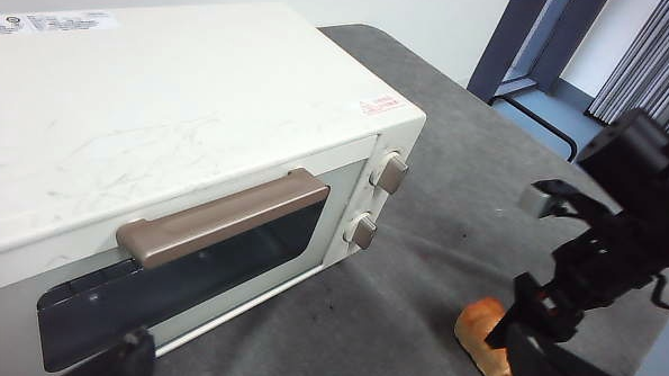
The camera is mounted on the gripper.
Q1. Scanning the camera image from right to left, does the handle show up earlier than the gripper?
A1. no

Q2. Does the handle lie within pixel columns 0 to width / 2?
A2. yes

